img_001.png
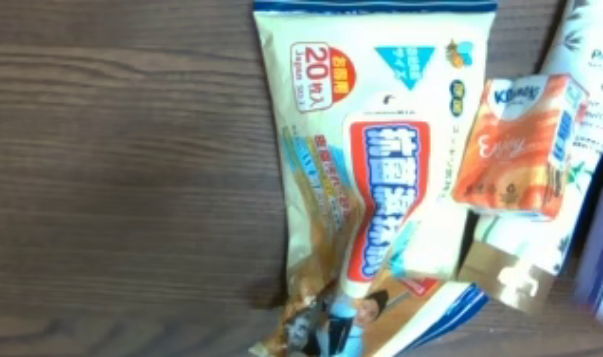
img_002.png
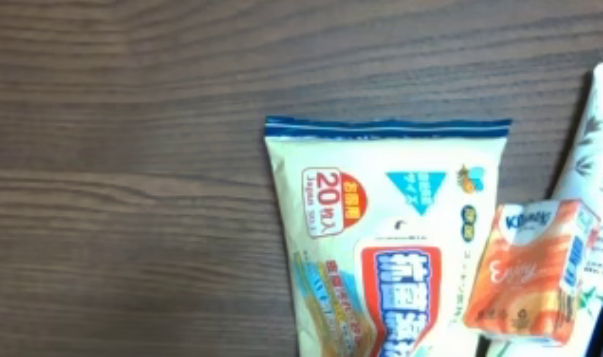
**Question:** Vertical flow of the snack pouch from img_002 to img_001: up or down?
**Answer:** Up

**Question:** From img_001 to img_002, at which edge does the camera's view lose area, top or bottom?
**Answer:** Bottom

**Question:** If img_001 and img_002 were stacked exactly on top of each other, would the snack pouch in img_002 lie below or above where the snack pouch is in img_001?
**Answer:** Below

